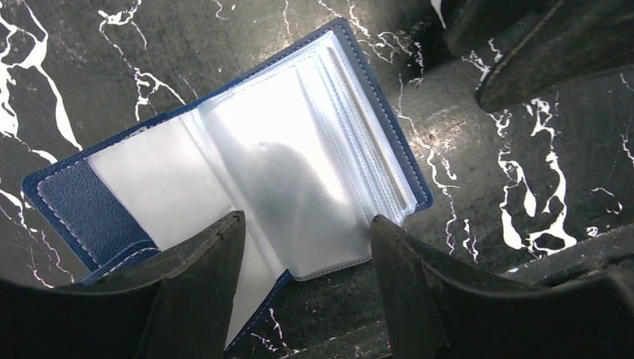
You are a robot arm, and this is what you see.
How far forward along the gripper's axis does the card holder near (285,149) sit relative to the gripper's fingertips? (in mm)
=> 22 millimeters.
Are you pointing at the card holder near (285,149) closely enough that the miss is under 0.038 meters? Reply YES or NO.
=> YES.
